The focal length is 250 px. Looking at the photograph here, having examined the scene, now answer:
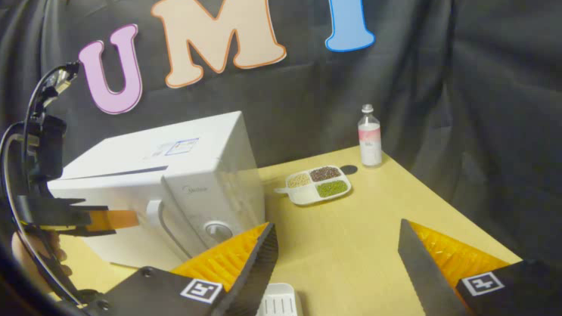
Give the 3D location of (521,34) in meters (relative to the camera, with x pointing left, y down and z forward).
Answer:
(-0.635, -0.363, 0.316)

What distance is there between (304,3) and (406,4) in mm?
332

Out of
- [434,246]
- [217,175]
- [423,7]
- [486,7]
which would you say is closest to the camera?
[434,246]

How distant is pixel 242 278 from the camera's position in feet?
0.31

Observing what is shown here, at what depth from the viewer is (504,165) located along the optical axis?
529 millimetres

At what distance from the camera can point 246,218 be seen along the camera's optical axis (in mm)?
367

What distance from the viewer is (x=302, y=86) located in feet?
2.21

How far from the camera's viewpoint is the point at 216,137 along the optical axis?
398 mm

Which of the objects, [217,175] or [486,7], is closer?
[217,175]

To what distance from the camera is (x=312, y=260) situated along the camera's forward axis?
0.40 metres

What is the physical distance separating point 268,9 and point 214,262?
2.240 ft

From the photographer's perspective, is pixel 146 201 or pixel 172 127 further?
pixel 172 127

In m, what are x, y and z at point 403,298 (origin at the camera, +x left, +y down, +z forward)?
(-0.159, 0.247, 0.266)

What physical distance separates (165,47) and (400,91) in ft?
2.49

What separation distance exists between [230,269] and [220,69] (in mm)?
645

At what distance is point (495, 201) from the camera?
1.947 ft

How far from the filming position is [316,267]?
0.38 m

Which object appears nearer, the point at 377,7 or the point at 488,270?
the point at 488,270

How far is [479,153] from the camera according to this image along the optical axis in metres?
0.63

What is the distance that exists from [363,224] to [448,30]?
76.1 cm

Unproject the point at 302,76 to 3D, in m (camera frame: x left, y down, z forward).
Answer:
(-0.057, -0.263, 0.660)

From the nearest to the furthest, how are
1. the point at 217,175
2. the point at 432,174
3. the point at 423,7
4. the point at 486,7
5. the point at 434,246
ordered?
the point at 434,246
the point at 217,175
the point at 486,7
the point at 423,7
the point at 432,174

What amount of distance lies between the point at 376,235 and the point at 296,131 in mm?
437
